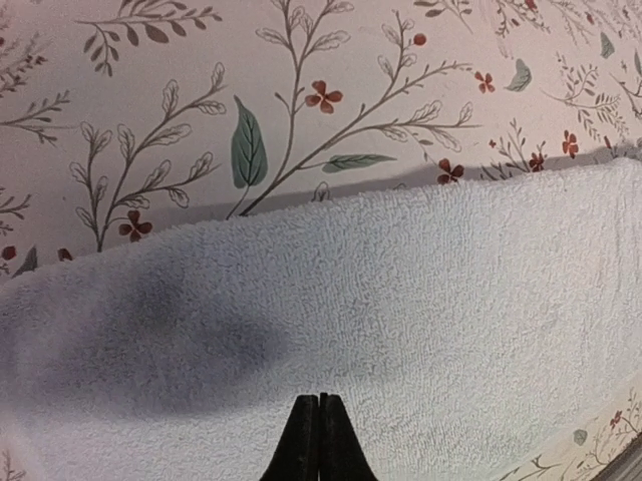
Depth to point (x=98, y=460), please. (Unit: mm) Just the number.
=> 104
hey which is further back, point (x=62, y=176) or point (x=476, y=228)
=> point (x=476, y=228)
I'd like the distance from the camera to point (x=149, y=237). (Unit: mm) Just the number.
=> 114
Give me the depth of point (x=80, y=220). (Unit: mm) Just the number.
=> 109
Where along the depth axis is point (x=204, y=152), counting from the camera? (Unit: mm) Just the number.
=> 118
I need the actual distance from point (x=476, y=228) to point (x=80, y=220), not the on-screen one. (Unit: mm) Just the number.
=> 160
